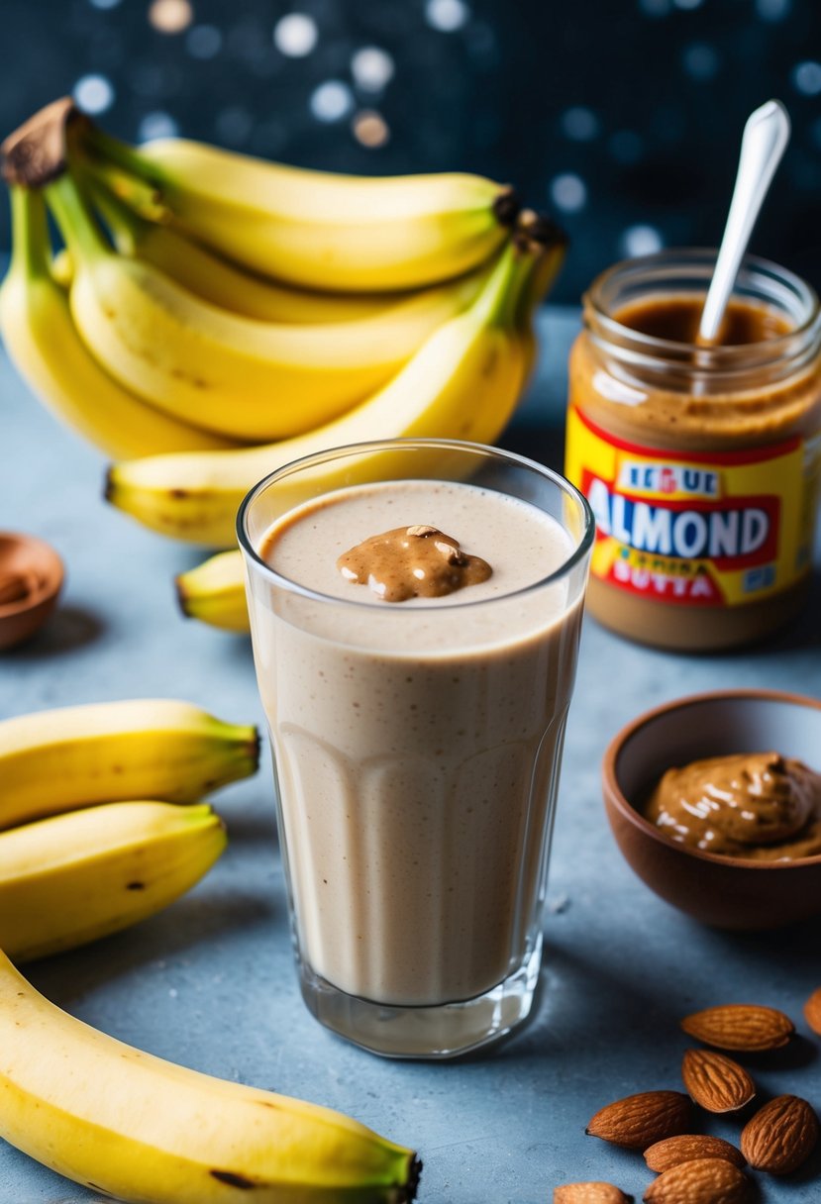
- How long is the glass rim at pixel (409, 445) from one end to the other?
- My estimate is 8.2 centimetres.
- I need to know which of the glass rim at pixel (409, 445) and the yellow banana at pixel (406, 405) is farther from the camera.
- The yellow banana is further.
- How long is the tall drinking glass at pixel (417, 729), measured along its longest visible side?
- I'd guess 14.5 centimetres.
